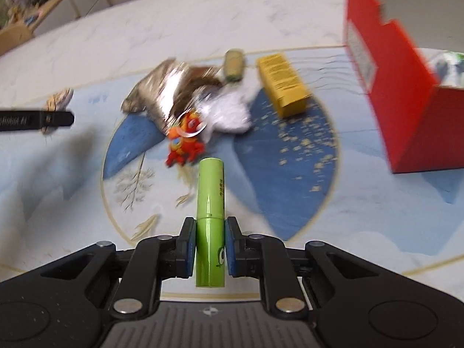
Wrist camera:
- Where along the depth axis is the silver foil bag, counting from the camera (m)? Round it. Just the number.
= 0.29
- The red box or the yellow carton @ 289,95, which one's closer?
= red box
